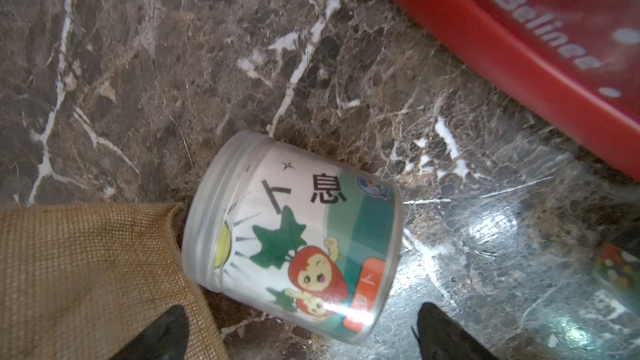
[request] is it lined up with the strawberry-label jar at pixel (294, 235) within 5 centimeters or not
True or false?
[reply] true
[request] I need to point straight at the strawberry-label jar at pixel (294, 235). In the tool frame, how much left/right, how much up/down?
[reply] left: 0.4 centimeters; up: 2.6 centimeters
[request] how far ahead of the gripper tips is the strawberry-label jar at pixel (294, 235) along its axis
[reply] 1.5 centimeters
